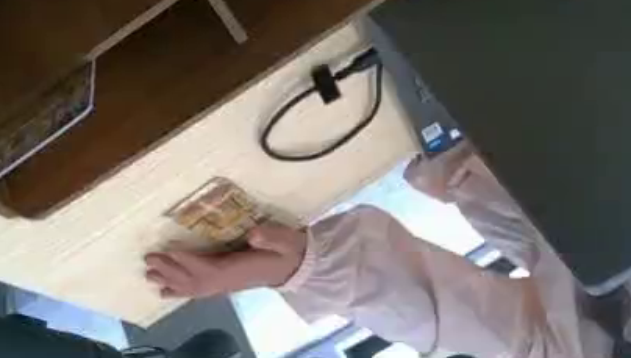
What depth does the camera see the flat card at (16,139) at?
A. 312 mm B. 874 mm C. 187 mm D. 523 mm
C
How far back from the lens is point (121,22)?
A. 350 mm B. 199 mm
B
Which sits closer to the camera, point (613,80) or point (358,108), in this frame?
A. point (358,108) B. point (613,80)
B
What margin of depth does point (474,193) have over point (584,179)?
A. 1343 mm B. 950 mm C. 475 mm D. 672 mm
D
